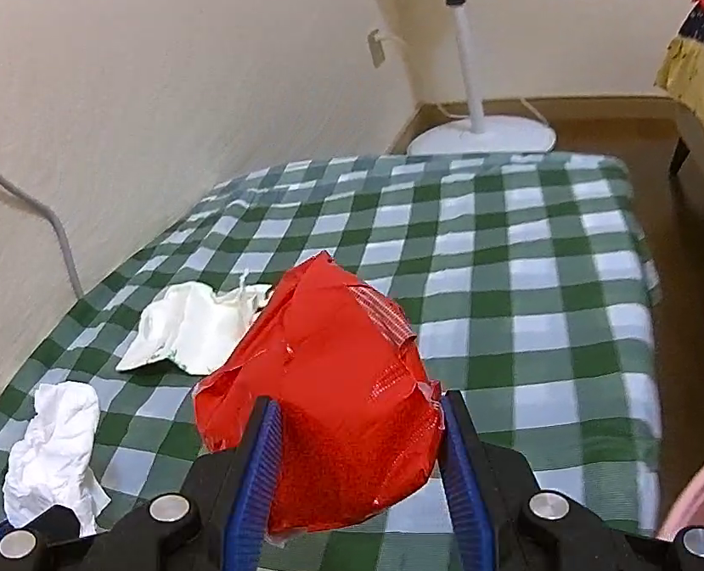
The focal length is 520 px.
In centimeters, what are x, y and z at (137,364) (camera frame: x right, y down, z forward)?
(-15.8, 5.8, 36.1)

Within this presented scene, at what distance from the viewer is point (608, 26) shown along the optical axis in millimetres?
1197

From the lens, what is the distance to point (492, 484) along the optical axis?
0.083 metres

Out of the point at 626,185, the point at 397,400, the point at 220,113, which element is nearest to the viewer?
the point at 397,400

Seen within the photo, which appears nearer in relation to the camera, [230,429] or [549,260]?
[230,429]

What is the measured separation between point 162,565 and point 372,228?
1.351 feet

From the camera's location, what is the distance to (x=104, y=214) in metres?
0.491

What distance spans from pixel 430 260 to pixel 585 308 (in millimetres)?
131

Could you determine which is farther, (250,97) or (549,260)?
(250,97)

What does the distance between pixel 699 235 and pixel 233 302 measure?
94.4cm

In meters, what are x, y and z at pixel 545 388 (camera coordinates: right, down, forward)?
(0.104, 0.055, 0.263)

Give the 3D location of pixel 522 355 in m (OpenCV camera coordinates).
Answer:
(0.098, 0.041, 0.288)

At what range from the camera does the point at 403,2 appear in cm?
133.6

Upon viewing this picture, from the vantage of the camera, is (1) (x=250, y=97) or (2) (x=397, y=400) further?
(1) (x=250, y=97)

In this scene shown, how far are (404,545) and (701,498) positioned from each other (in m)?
0.147

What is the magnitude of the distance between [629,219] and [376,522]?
294mm

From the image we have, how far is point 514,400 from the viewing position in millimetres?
264

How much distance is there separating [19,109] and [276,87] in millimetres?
483

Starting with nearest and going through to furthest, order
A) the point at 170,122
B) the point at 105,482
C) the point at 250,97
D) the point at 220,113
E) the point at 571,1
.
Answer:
the point at 105,482, the point at 170,122, the point at 220,113, the point at 250,97, the point at 571,1

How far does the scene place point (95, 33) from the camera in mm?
453

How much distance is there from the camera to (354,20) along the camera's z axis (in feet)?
3.583

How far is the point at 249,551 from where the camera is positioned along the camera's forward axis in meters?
0.078

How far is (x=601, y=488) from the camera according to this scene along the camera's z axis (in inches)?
7.97
